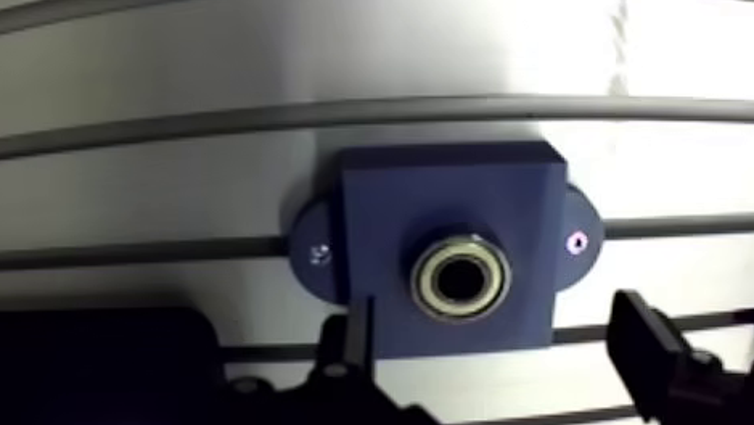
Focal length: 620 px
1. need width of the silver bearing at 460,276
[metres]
Around 0.033 metres across.
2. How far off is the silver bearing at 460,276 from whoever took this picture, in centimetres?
Estimated at 20.9 centimetres.
